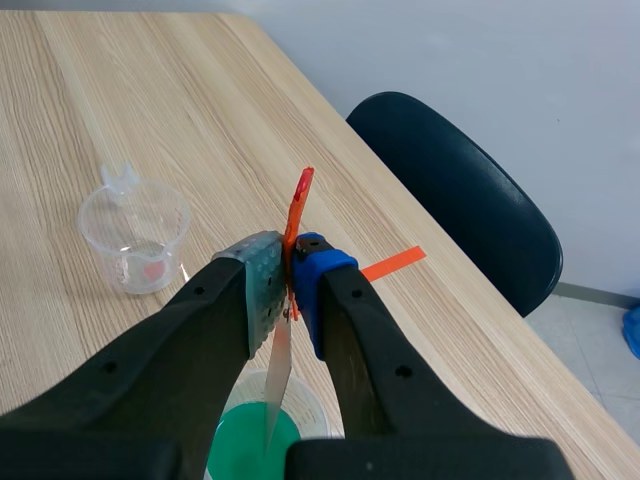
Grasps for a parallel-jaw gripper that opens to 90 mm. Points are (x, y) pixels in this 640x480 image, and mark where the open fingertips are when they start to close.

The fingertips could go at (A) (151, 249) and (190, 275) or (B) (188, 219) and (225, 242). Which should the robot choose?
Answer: A

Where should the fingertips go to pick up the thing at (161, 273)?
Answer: [[70, 238], [113, 233]]

